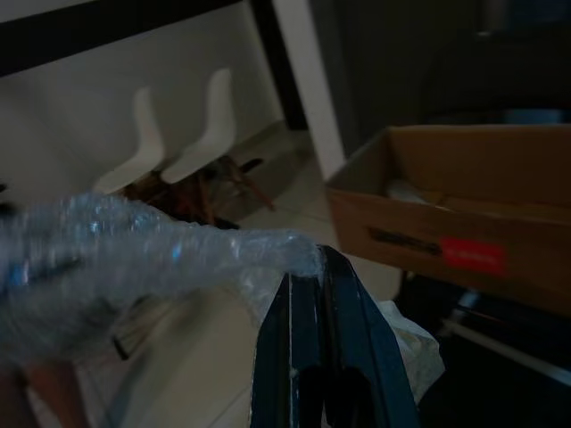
**From where this photo was taken, how far away is the bubble wrap at (x=115, y=258)? Use centimeters. Number only.**
13.1

**Give me the range from the camera to the spot at pixel (x=97, y=270). Use centimeters. Number only.**
13.2

**Q: distance between the bubble wrap at (x=115, y=258) and the spot at pixel (x=517, y=40)? Use centimeters. Number only.**
96.9

**In terms of distance from the camera, does the spot at pixel (x=517, y=40) exceed the spot at pixel (x=141, y=257)? Answer yes or no.**
yes

**What's the z-distance of the spot at pixel (x=35, y=259) from the camera? Use centimeters. Number only.**
13.8

